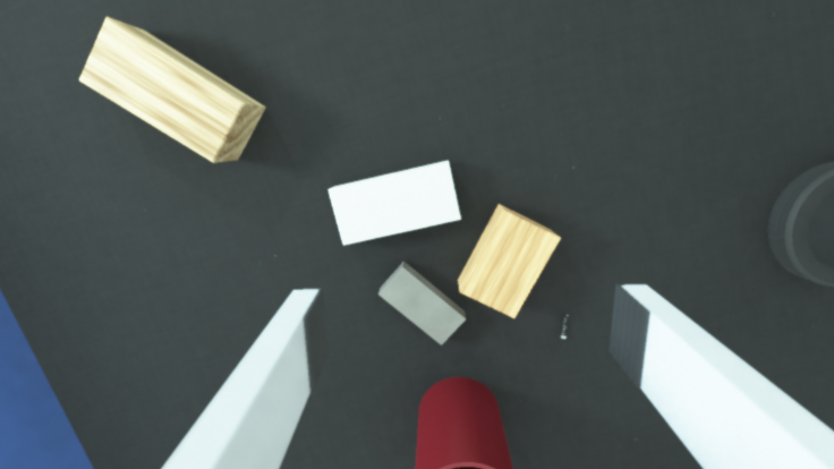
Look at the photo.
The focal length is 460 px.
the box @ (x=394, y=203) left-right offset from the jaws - 1.3 inches left
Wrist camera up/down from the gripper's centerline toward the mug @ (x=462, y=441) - Down
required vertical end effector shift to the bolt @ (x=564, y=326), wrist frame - 4.5 inches down
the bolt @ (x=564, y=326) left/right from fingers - 3.9 inches right
